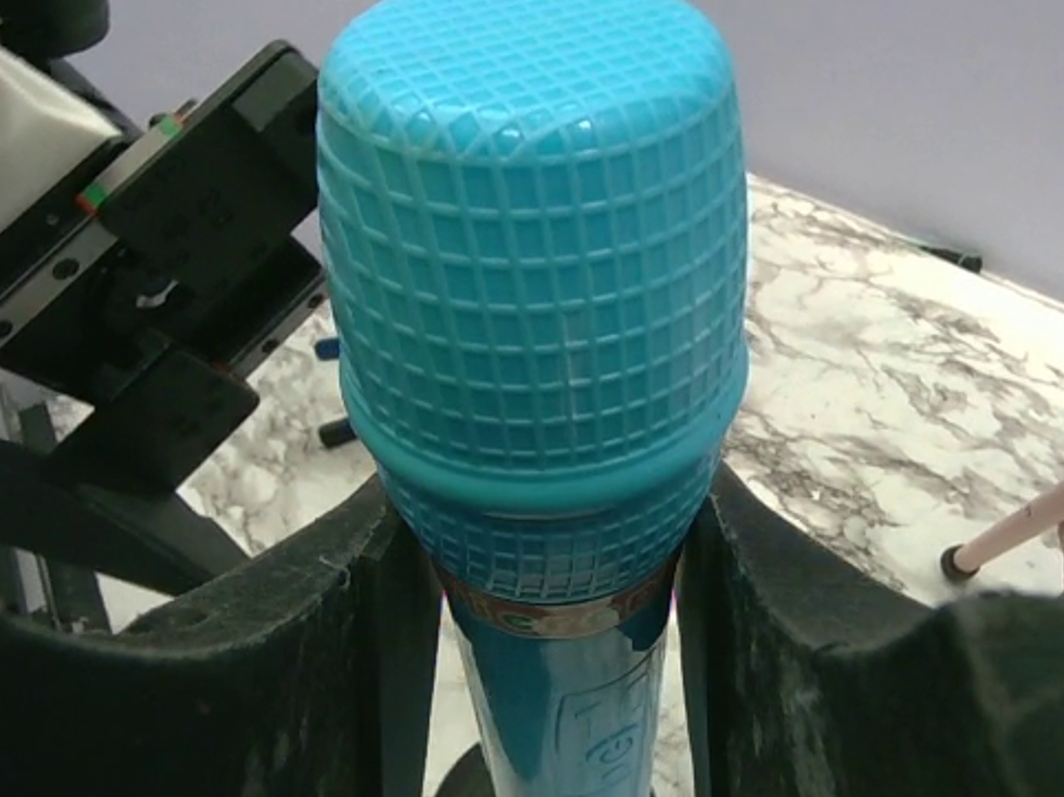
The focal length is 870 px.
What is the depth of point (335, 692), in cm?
7.2
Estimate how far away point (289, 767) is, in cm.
6.2
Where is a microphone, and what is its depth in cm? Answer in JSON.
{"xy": [536, 190], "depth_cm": 6.8}
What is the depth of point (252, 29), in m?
0.71
